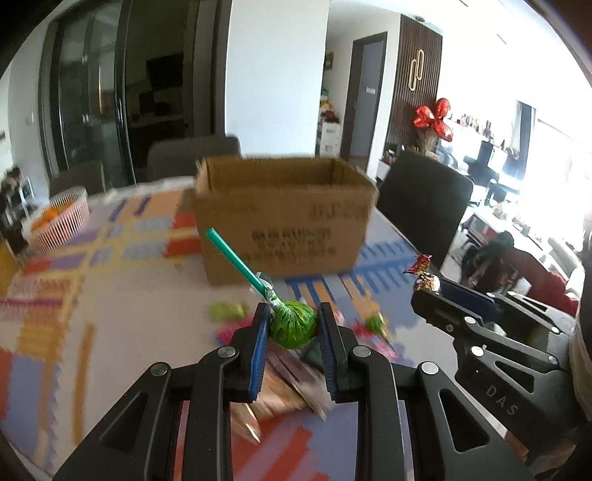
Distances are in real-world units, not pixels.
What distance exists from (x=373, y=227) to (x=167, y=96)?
3.616 m

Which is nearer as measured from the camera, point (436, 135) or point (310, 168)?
point (310, 168)

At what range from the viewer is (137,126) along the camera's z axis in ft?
7.662

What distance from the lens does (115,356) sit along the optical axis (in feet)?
0.667

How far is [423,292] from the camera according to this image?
0.135 metres

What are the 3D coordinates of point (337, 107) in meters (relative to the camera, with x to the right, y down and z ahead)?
(0.731, -2.355, 3.129)

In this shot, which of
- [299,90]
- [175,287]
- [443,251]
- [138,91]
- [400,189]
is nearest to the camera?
[175,287]

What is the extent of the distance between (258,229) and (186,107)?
1558mm

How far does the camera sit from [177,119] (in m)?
2.471

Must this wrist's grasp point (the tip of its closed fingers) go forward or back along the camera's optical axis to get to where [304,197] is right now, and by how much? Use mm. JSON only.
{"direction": "forward", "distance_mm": 122}

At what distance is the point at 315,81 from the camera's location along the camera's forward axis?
1121 millimetres

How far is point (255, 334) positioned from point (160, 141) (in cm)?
352.5

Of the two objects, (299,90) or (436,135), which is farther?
(436,135)

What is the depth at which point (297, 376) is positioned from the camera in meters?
0.218

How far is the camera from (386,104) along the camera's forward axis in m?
2.027

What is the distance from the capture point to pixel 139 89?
2.169m

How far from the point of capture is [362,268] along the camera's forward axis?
0.373m

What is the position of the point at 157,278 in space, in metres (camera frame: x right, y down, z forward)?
(-0.217, 0.043, 0.317)

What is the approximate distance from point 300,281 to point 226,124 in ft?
4.078

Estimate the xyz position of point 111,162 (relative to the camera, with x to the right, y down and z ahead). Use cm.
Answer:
(-133.1, -65.6, 117.3)

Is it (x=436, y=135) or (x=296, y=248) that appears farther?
(x=436, y=135)

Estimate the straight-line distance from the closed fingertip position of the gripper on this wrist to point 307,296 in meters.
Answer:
0.193

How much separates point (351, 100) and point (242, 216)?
11.746 feet

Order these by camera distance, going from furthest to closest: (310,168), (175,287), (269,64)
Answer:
(269,64), (310,168), (175,287)

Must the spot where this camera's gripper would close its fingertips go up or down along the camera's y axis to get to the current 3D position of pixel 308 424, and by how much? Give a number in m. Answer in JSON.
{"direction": "down", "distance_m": 0.141}

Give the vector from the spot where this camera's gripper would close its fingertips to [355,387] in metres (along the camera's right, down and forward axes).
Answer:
(0.021, 0.009, -0.068)
